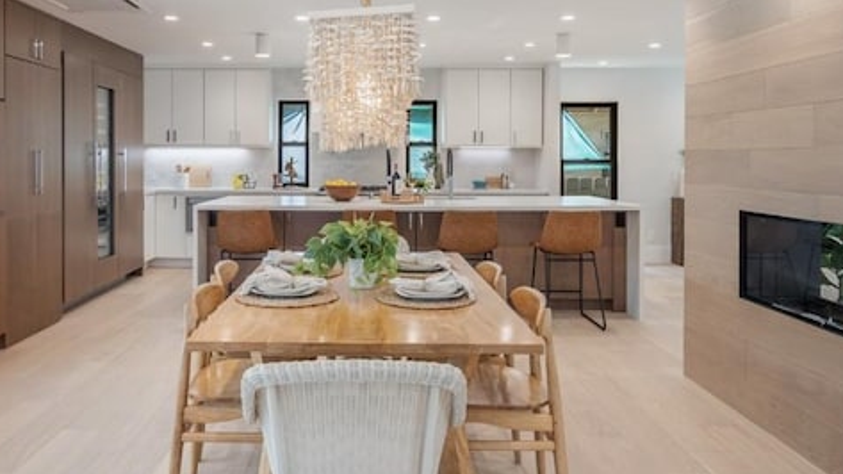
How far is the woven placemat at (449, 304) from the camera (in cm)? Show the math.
Edge pixels: (375, 295), (473, 303)
Actual span ≈ 38.4 cm
Span in pixels = √((473 - 375)² + (303 - 295)²) = 98 px
Focal length ≈ 680 px
Depth = focal length · actual span / span in pixels = 680 · 38.4 / 98 = 266.4 cm
